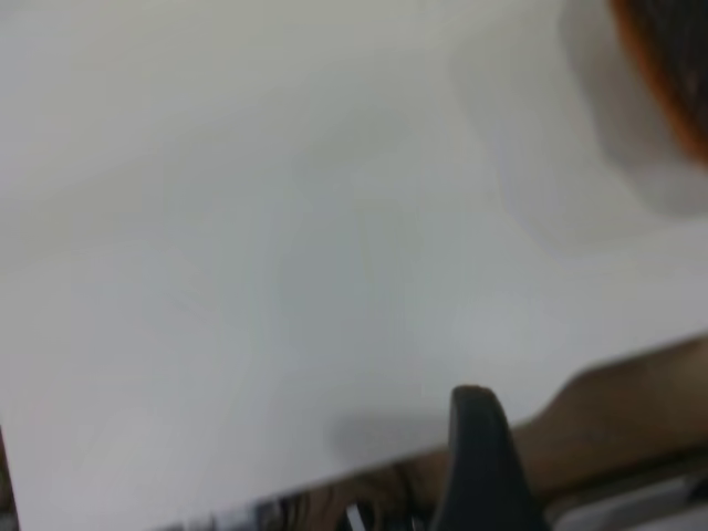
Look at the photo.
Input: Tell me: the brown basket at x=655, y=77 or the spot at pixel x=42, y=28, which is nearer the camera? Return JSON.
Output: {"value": "brown basket at x=655, y=77"}
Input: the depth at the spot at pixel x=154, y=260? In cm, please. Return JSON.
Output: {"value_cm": 54.6}
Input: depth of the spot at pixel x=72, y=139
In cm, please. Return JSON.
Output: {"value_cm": 57.1}
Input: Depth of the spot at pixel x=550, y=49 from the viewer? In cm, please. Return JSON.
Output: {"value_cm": 54.5}
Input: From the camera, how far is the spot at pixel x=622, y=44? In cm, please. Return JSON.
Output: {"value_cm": 53.7}
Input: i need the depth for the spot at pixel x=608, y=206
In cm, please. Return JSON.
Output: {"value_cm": 51.8}
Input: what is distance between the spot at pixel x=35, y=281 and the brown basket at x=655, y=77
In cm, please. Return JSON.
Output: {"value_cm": 49.7}
